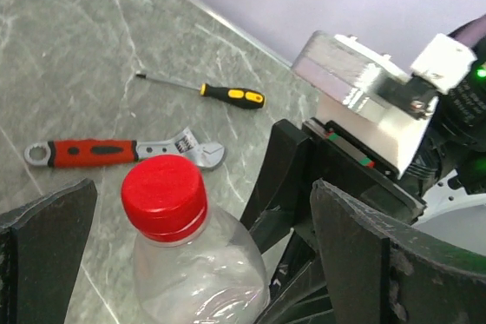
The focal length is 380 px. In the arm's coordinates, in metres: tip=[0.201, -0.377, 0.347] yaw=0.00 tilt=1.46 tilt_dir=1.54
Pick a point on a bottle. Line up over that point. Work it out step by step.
Bottle: at (198, 261)
Going straight down, the gripper lands at: (201, 186)
Error right in the image ≈ 0.009 m
Error up in the image ≈ -0.021 m
Image right, in the arm's axes = (cos(yaw), sin(yaw)) = (cos(0.00), sin(0.00)) = (1.000, 0.000)
Image up, in the arm's axes = (-sin(yaw), cos(yaw)) = (0.000, 1.000)
Move = error right × image right + error up × image up = 0.009 × (1.000, 0.000) + (-0.021) × (0.000, 1.000) = (0.009, -0.021) m
Target = tip + move = (0.201, -0.377) + (0.009, -0.021) = (0.210, -0.398) m
Length of the move = √(0.009² + (-0.021)²) = 0.023 m
Already lined up (within 0.02 m)? 0.023 ≥ 0.02, so no
